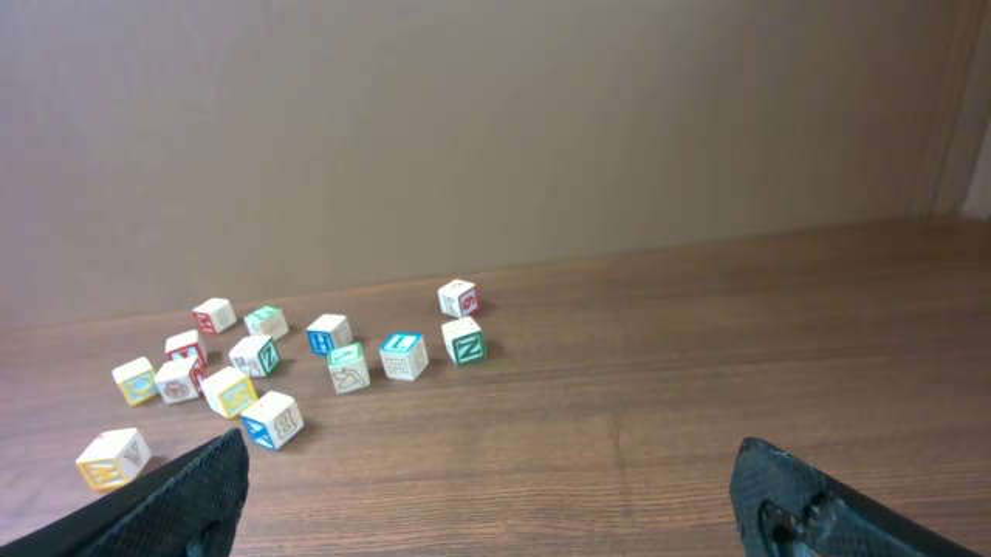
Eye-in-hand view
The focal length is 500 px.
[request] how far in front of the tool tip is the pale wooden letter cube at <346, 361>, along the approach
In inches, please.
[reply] Roughly 11.7 in.
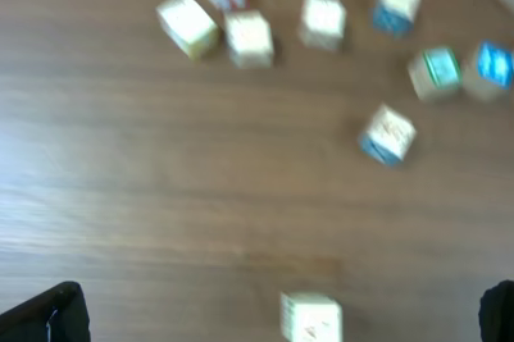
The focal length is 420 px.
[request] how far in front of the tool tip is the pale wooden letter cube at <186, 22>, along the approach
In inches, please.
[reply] Roughly 11.0 in.
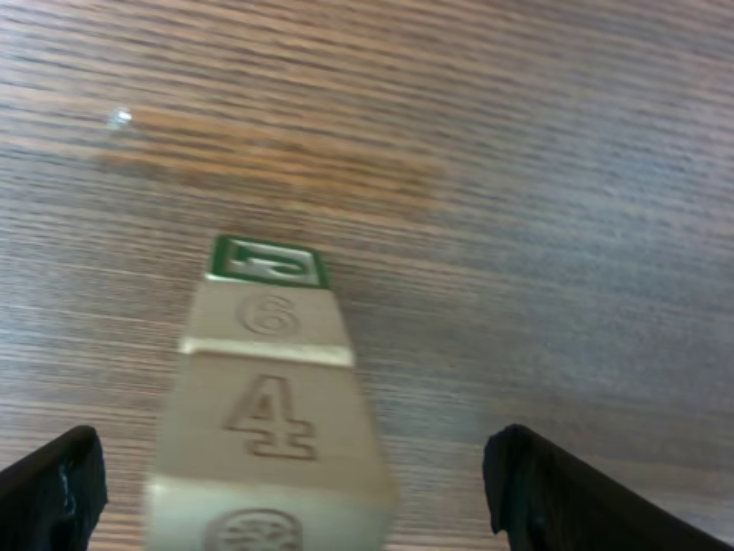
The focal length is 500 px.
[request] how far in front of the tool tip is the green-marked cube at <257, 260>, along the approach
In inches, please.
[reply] Roughly 1.8 in.
